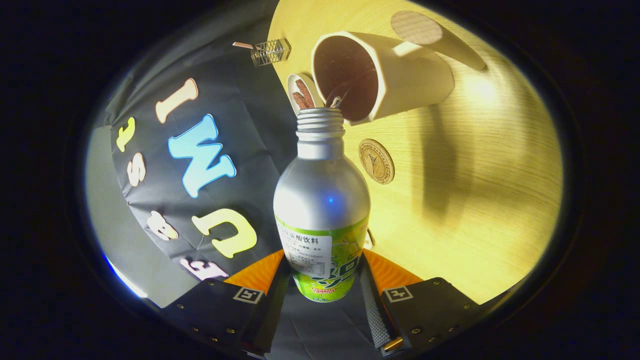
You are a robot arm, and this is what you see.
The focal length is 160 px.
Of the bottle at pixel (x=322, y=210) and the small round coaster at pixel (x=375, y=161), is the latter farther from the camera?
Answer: yes
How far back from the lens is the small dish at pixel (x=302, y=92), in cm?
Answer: approximately 36.4 centimetres
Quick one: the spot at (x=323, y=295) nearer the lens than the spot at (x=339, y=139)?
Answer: no
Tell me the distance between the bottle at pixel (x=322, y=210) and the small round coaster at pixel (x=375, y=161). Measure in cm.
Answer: approximately 24.8 centimetres
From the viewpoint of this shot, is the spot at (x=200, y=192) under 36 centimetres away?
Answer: no
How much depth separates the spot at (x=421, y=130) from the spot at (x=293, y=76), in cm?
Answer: approximately 15.9 centimetres
